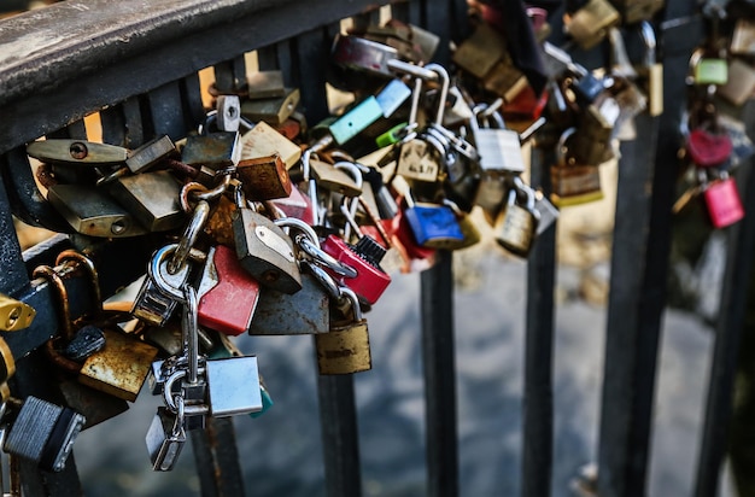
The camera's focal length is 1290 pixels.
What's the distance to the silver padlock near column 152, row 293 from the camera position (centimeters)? The silver padlock near column 152, row 293 sits about 62.8 centimeters away.
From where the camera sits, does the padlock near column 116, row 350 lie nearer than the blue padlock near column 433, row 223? yes
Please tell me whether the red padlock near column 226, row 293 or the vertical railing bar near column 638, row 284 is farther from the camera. The vertical railing bar is more distant.
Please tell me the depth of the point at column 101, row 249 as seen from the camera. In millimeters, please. It's 658 millimeters away.
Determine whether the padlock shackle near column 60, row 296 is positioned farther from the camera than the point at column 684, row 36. no
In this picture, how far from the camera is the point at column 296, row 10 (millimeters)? I'd say 743 millimeters.
